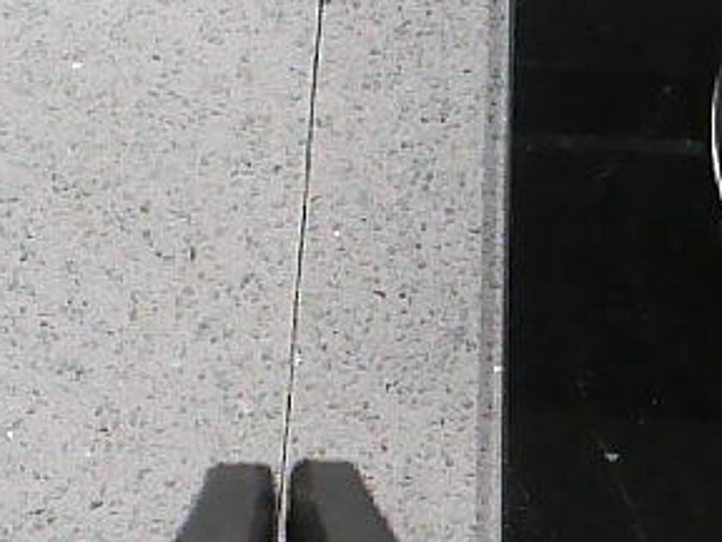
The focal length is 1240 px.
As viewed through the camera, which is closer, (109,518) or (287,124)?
(109,518)

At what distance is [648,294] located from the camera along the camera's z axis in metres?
0.358

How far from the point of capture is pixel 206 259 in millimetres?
367

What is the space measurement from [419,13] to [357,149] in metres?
0.053

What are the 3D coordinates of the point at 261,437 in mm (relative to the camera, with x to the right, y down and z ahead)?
(-28, 47, 346)

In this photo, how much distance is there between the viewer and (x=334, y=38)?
395mm

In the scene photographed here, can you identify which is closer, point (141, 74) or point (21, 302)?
point (21, 302)

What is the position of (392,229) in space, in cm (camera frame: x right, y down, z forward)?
(0.9, -1.2, 37.0)

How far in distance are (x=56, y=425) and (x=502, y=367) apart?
0.127 metres

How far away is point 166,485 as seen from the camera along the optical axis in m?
0.342

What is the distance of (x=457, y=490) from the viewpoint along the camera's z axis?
340 millimetres

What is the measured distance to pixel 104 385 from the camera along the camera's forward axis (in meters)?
0.353

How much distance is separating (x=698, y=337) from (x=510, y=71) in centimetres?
10.1

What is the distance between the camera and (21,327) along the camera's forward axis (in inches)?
14.13

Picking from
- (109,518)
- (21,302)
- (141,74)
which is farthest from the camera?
(141,74)

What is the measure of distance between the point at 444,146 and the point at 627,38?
6.8 cm

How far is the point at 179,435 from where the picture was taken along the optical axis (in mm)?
347

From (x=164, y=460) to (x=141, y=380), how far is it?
0.081 feet

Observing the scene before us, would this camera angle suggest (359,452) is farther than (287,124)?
No

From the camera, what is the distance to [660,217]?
14.45 inches

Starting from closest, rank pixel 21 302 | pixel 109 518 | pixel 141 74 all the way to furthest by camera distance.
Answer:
pixel 109 518 < pixel 21 302 < pixel 141 74

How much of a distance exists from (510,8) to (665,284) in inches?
4.09

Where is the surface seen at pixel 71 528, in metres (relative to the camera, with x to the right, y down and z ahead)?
(-0.079, 0.070, 0.337)
